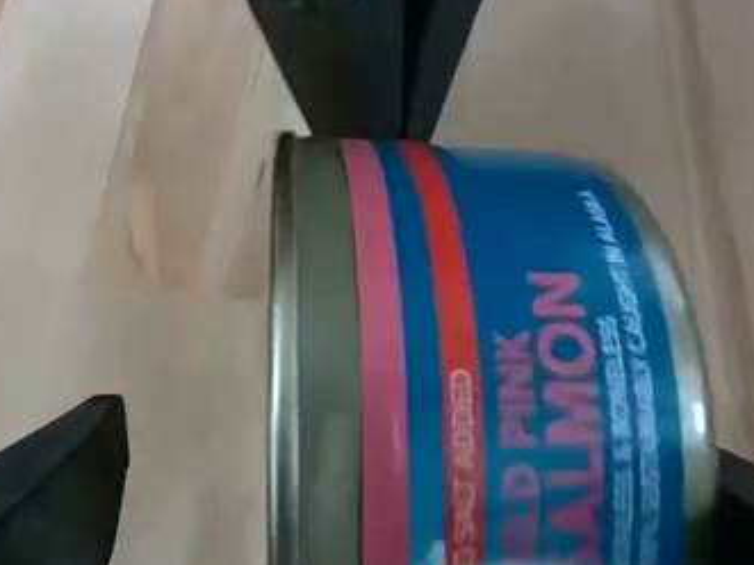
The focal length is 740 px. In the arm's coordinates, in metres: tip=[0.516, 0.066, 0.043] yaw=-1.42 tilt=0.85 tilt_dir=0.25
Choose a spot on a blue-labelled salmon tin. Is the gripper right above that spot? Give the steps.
Blue-labelled salmon tin: pixel (481, 427)
Spot straight below the gripper: (364, 432)
Offset right in the picture ≈ 0.011 m
Offset up in the picture ≈ -0.012 m
Picture right, in the arm's axes = (cos(yaw), sin(yaw)) = (cos(-1.42), sin(-1.42)) = (0.150, -0.989)
Picture up, in the arm's axes = (-sin(yaw), cos(yaw)) = (0.989, 0.150)
Move = offset right × picture right + offset up × picture up = 0.011 × (0.150, -0.989) + (-0.012) × (0.989, 0.150) = (-0.010, -0.013) m
Goal = tip + move = (0.516, 0.066) + (-0.010, -0.013) = (0.506, 0.053) m
Distance to move = √((-0.010)² + (-0.013)²) = 0.016 m
Lined up (within 0.02 m)? 0.016 < 0.02, so yes
